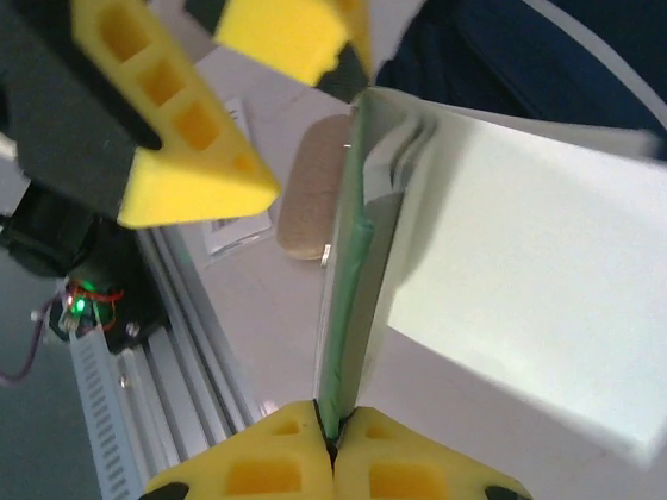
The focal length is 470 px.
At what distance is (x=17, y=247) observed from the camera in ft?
1.31

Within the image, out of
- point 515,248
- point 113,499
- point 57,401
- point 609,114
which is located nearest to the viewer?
point 515,248

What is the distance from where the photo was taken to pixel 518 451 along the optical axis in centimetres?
30.3

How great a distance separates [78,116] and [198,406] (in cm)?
36.4

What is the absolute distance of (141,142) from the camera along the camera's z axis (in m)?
0.09

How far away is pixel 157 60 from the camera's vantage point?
10.0cm

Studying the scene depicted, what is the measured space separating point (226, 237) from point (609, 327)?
1.270 ft

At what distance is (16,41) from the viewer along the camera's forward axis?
0.282 ft

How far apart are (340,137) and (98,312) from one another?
313mm

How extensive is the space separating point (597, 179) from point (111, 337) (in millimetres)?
465

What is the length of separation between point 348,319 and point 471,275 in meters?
0.11

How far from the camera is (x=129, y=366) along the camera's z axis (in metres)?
0.46

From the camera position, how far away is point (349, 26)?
0.15 metres

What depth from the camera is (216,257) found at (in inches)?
19.02

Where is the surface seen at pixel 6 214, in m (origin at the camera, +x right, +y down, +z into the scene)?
(-0.268, -0.029, 0.379)

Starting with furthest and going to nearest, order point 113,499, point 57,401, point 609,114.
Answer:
point 57,401 → point 113,499 → point 609,114

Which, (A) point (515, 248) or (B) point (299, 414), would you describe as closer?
(B) point (299, 414)

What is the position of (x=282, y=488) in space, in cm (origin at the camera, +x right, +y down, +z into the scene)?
(-0.8, 3.7, 7.0)

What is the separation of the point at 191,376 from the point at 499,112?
344 millimetres

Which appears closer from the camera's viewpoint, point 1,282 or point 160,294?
point 160,294

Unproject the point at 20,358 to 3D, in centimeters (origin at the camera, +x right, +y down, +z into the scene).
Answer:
(-35.7, 12.4, 52.2)

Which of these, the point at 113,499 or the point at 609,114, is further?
the point at 113,499

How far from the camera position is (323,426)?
0.08 m
